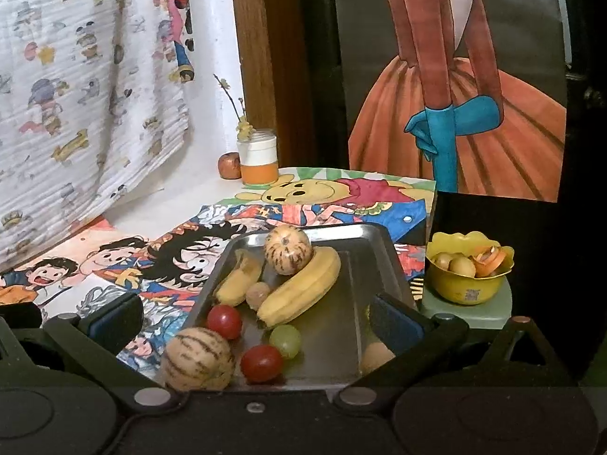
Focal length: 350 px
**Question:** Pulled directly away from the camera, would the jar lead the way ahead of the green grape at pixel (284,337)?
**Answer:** yes

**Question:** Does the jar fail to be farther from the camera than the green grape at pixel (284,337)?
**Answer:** no

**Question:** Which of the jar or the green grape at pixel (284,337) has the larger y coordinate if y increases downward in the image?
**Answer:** the green grape

